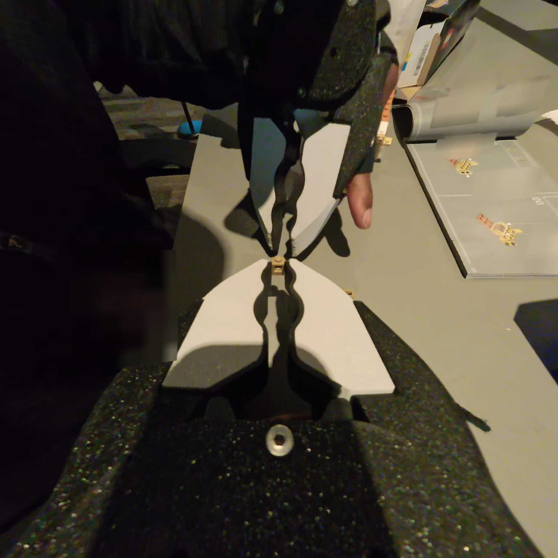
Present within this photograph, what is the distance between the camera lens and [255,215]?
0.776 feet

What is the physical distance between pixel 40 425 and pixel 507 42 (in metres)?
0.833

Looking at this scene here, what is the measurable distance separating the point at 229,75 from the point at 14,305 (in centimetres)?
26.4

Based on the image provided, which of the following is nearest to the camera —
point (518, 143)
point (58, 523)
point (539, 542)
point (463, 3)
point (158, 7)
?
point (58, 523)

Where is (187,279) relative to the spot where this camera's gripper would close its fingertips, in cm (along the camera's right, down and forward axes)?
(-7.9, 1.0, 5.7)

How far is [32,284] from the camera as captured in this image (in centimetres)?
14.4

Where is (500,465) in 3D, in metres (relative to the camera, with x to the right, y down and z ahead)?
(0.122, 0.102, 0.129)

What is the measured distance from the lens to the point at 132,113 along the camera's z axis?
2.072 m

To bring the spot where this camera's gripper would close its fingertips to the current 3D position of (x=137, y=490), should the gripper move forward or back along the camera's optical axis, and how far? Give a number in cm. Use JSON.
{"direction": "back", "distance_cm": 10.1}

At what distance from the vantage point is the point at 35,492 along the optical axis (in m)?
0.141

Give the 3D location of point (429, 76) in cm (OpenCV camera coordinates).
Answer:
(23.2, -31.2, 36.1)

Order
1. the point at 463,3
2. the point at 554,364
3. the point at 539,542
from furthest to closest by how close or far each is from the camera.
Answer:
the point at 463,3 > the point at 554,364 > the point at 539,542

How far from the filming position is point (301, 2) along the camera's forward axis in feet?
0.404

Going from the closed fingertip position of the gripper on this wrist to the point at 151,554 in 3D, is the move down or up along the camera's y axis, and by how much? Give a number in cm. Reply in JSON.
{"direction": "down", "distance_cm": 5.2}

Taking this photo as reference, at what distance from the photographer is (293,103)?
14.5cm

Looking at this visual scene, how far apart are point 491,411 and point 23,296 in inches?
11.34

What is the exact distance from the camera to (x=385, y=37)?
0.450 feet

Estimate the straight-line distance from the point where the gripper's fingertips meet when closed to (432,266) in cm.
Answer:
13.9

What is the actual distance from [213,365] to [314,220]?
0.406 feet

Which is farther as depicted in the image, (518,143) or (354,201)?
(518,143)

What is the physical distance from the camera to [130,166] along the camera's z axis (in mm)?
402

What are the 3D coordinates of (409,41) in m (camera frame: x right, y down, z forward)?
(0.180, -0.327, 0.323)

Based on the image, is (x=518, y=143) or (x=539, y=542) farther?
(x=518, y=143)

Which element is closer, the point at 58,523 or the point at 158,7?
the point at 58,523

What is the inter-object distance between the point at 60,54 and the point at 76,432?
0.925ft

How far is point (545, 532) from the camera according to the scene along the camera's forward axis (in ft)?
0.377

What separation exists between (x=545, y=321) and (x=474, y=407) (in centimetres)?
8.9
